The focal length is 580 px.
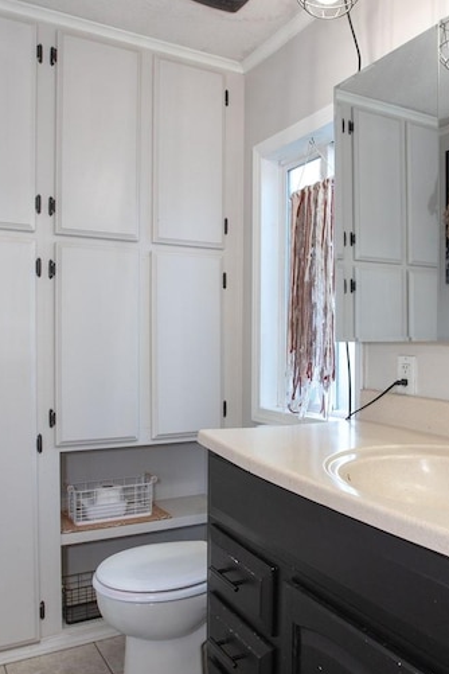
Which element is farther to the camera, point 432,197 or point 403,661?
point 432,197

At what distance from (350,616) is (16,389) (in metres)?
1.68

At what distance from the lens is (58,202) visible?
7.90ft

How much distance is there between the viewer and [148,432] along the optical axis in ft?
8.35

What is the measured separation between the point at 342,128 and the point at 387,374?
840mm

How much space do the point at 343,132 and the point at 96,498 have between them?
5.72 feet

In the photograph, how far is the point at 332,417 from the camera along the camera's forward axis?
222 centimetres

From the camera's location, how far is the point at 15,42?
7.70 feet

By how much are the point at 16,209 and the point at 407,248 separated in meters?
1.51

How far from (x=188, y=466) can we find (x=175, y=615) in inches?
43.0

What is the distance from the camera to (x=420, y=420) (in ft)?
5.26

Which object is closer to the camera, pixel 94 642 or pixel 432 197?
pixel 432 197

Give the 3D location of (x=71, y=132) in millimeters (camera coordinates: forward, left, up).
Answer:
(2424, 592, 812)

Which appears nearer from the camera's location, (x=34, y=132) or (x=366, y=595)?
(x=366, y=595)

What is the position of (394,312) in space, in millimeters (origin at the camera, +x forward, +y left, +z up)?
(1709, -524, 73)

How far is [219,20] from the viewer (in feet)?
7.74

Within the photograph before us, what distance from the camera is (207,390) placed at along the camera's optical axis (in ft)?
8.72

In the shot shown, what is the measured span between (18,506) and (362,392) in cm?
140

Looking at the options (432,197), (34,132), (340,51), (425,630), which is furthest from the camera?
(34,132)

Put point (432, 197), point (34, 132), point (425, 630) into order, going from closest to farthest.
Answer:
point (425, 630) < point (432, 197) < point (34, 132)

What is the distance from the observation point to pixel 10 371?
2.31 metres

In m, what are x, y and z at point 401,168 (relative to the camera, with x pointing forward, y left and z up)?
(1.67, -0.53, 0.50)

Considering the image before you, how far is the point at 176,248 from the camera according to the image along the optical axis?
8.58 ft
